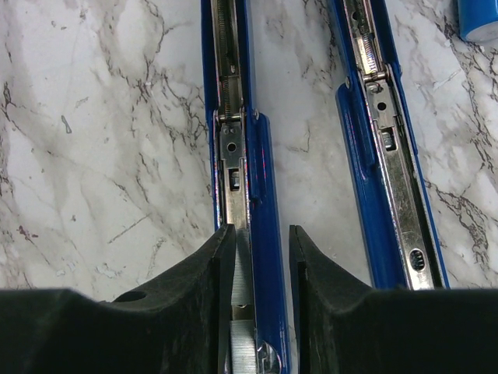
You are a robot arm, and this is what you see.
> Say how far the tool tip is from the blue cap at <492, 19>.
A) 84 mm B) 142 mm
B)
